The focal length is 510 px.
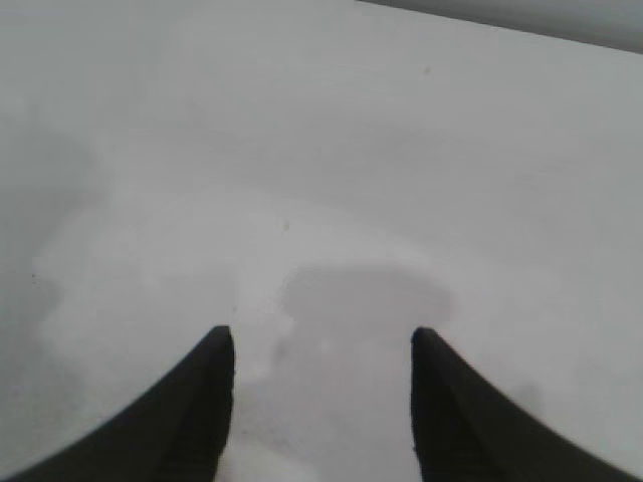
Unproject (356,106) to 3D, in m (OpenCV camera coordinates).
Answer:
(0.021, -0.082, 0.342)

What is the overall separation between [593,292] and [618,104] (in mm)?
128

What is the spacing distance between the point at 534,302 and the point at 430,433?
21.1 cm

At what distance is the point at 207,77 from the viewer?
0.35 metres

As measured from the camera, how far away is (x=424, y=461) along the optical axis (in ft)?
0.36

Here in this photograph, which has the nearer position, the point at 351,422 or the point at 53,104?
the point at 351,422

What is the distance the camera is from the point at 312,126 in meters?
0.34

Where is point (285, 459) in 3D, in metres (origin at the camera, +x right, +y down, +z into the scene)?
(-0.021, 0.122, 0.277)

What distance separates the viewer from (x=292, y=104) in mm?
344

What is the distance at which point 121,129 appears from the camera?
34.4 cm

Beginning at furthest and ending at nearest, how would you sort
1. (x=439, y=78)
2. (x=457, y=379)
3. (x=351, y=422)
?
(x=439, y=78) → (x=351, y=422) → (x=457, y=379)

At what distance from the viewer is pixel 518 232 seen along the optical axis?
305mm

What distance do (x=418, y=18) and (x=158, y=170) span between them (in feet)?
0.69

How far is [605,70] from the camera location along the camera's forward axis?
13.48 inches

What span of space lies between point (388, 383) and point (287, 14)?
0.877ft

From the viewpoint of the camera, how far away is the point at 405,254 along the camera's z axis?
30.6 centimetres

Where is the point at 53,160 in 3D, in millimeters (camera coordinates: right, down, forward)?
(-179, -46, 343)

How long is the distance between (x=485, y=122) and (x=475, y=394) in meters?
0.27

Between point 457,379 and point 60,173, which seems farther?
point 60,173

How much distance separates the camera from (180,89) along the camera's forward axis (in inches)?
13.75

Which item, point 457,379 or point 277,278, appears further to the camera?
point 277,278

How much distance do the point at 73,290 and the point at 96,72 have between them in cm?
15.1

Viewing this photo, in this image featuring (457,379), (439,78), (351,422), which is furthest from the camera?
(439,78)
